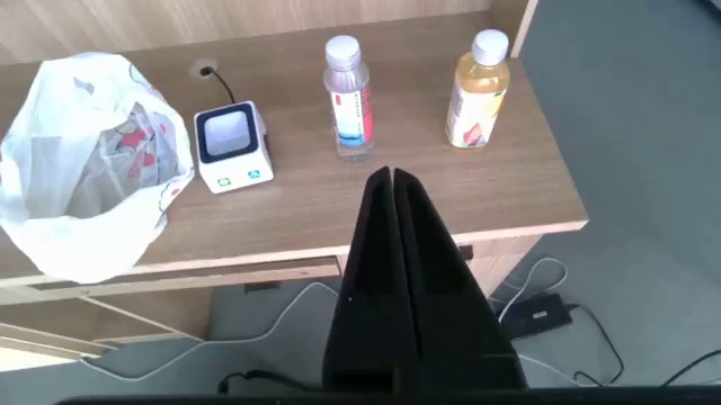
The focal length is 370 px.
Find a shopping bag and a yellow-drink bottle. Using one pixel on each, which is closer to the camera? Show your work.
Shopping bag: pixel (85, 158), depth ≈ 58.5 cm
Yellow-drink bottle: pixel (475, 92), depth ≈ 46.2 cm
Comparison: 46.2 < 58.5
Closer to the camera: yellow-drink bottle
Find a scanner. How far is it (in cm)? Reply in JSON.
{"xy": [233, 146], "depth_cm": 51.7}
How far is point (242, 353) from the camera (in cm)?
110.2
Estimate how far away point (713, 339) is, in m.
1.09
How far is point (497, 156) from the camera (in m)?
0.56
